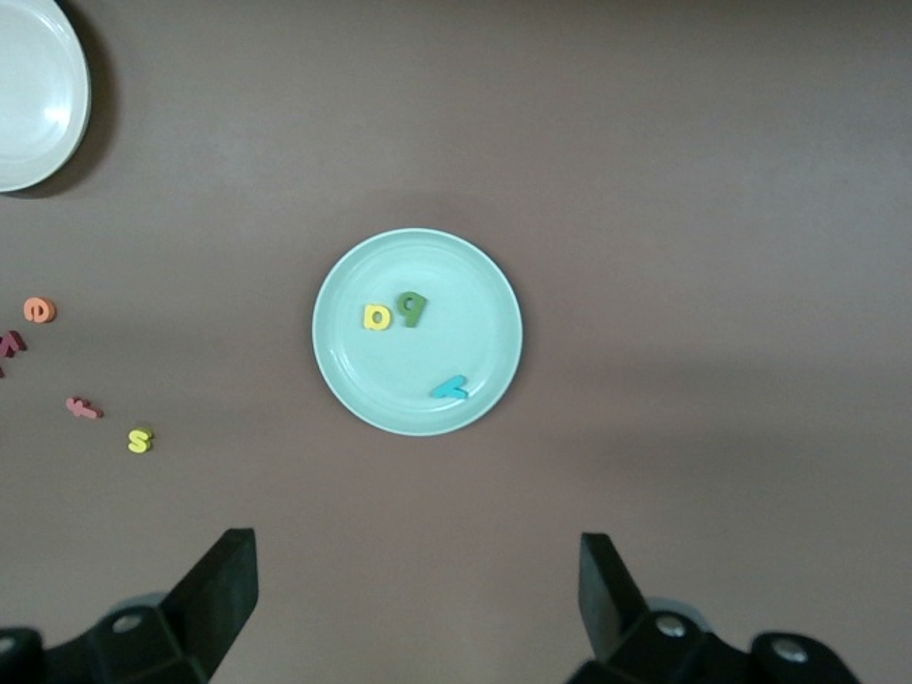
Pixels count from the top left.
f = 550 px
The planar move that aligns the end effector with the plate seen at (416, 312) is 2.7 centimeters to the left and 4.7 centimeters up.
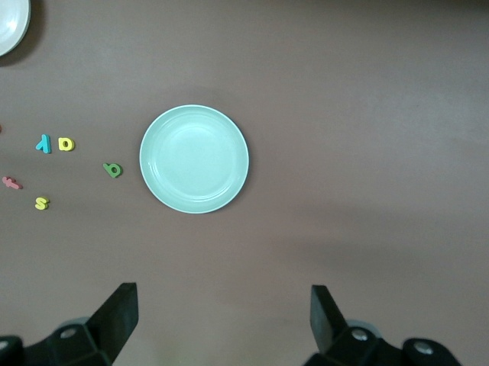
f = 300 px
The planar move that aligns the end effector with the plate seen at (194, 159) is 8.3 centimeters to the left and 6.0 centimeters up.
